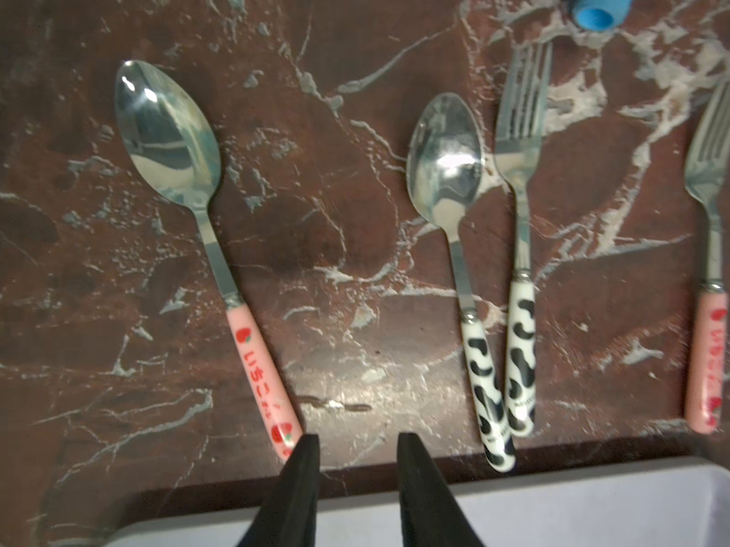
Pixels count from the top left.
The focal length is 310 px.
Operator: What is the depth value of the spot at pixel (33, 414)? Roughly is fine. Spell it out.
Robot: fifteen centimetres
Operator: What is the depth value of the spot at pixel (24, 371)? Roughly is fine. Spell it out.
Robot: fourteen centimetres
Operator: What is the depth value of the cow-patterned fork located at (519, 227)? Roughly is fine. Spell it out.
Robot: fifteen centimetres
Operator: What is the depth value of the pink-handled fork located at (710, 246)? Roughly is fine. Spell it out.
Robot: seventeen centimetres
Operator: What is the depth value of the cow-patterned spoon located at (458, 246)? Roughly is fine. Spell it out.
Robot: fifteen centimetres
